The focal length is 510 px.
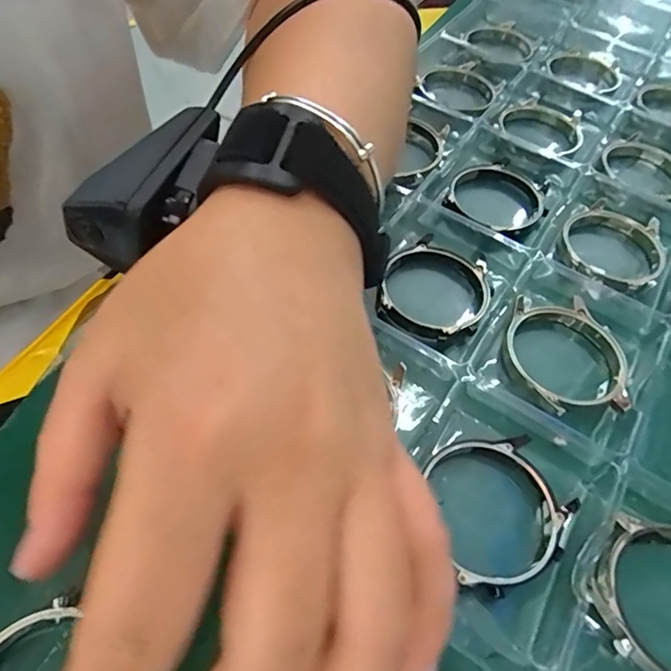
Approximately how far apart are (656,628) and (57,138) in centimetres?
28.0

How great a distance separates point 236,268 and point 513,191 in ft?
0.605

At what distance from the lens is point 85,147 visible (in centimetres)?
22.7

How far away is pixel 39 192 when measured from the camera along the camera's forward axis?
226 millimetres

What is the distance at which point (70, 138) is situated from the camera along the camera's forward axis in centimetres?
21.8

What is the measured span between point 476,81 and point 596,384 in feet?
0.671

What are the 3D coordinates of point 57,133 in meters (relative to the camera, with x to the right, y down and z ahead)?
(-0.115, -0.084, 0.212)

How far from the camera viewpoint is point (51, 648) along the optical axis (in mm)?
141

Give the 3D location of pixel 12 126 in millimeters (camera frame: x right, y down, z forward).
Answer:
(-124, -80, 196)

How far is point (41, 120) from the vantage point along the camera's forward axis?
0.665 feet

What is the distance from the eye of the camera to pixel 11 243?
0.770ft

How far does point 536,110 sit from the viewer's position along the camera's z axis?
0.302m

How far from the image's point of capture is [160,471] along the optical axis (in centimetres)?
9.7

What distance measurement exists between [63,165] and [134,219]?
94 mm

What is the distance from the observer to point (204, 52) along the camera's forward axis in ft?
0.839

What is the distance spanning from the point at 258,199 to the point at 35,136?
0.401ft

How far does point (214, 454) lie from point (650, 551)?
15.7 cm

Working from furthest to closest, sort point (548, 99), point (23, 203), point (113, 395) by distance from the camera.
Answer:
point (548, 99)
point (23, 203)
point (113, 395)

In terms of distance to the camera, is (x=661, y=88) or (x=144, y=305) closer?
(x=144, y=305)

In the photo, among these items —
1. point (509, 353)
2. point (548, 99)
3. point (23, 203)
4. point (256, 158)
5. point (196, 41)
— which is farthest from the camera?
point (548, 99)

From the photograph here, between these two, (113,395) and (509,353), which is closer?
(113,395)

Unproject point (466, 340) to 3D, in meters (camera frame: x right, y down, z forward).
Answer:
(0.054, 0.002, 0.212)

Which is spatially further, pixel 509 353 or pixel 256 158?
pixel 509 353
